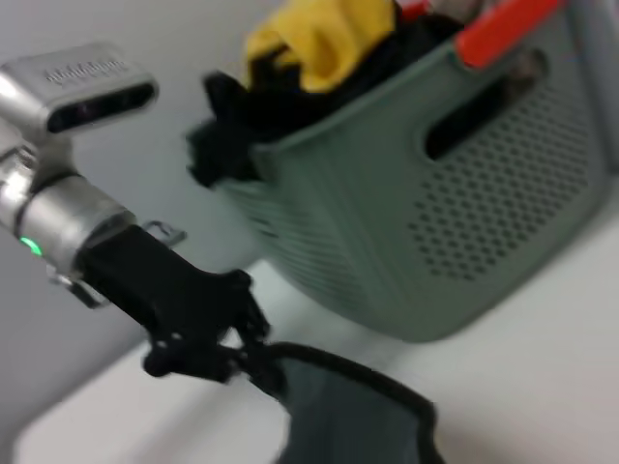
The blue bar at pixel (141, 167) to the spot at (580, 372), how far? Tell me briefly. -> I don't see a blue bar.
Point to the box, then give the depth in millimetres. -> (435, 223), 520 millimeters
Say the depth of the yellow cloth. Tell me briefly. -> Roughly 459 millimeters.
